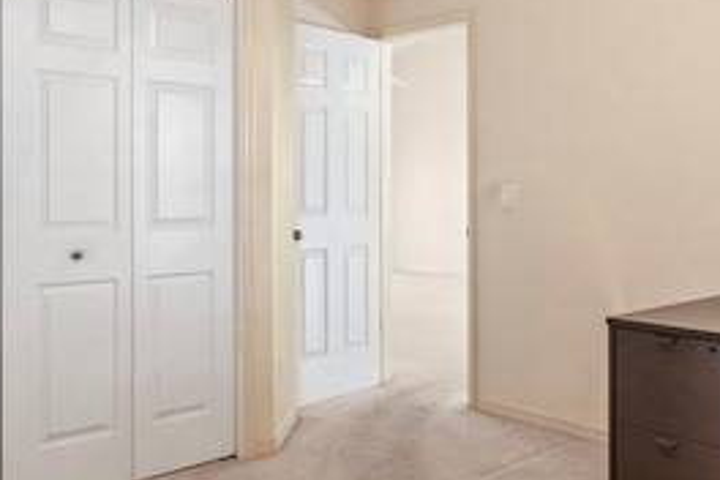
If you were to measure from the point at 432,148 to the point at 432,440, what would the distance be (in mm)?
6553

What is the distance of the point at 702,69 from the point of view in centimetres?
318

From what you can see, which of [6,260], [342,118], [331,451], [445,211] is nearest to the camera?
[6,260]

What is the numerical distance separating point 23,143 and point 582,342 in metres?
2.44

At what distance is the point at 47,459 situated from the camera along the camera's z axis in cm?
326

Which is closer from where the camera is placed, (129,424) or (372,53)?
(129,424)

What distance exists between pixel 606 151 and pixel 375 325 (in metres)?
1.88

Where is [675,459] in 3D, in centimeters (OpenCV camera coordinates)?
(98, 68, 244)

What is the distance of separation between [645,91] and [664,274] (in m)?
0.80

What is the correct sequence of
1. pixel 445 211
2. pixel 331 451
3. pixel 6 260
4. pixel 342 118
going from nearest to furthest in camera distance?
pixel 6 260
pixel 331 451
pixel 342 118
pixel 445 211

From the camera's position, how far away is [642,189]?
3449 mm

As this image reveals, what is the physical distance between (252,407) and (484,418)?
116 cm

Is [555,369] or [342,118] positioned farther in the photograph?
[342,118]

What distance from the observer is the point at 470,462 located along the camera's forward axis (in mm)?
3465

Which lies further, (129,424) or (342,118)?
(342,118)

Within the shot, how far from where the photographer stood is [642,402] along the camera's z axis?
8.35ft

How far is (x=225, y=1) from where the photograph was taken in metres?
3.58

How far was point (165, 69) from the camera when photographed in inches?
135

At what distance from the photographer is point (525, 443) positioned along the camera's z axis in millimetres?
3674

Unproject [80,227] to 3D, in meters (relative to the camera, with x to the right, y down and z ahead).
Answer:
(-1.02, -0.05, 3.29)

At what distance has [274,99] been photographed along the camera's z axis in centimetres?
374

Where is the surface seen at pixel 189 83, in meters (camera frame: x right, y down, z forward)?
(-0.68, -0.65, 3.50)

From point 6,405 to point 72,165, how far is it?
2.92ft
